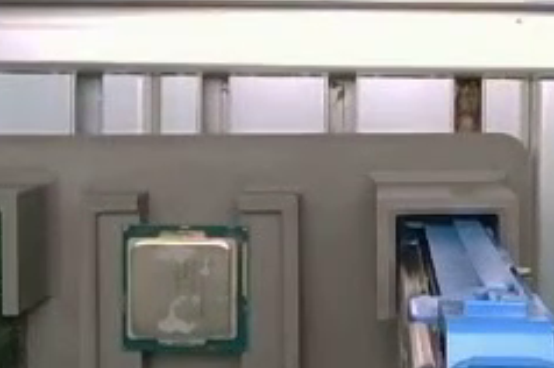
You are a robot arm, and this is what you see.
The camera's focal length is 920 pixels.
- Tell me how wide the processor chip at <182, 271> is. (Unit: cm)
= 3.5
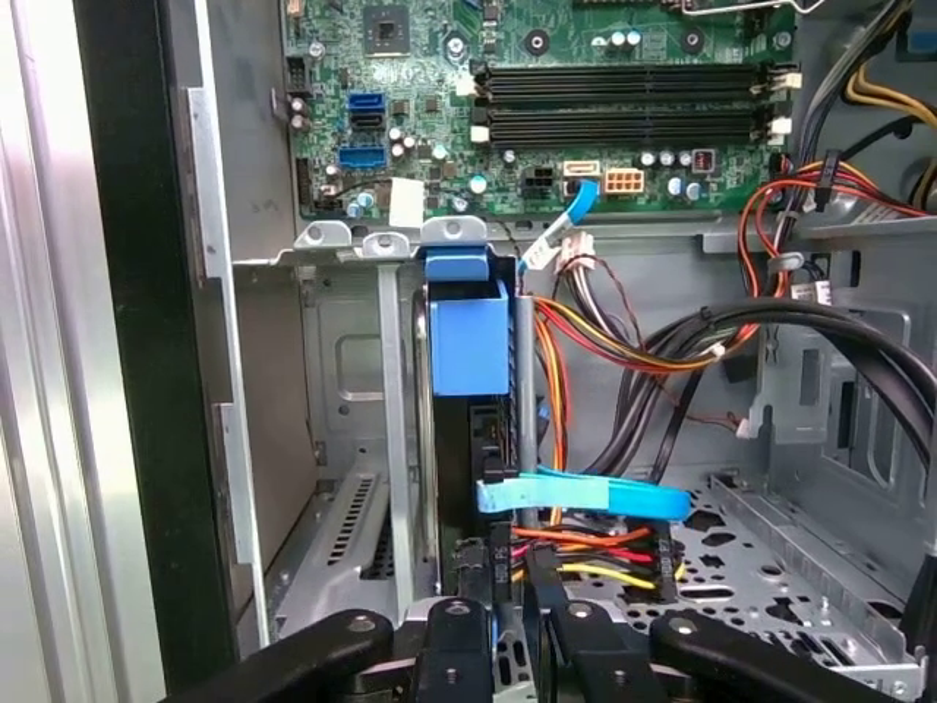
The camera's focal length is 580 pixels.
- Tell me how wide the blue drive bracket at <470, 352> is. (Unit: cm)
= 2.1
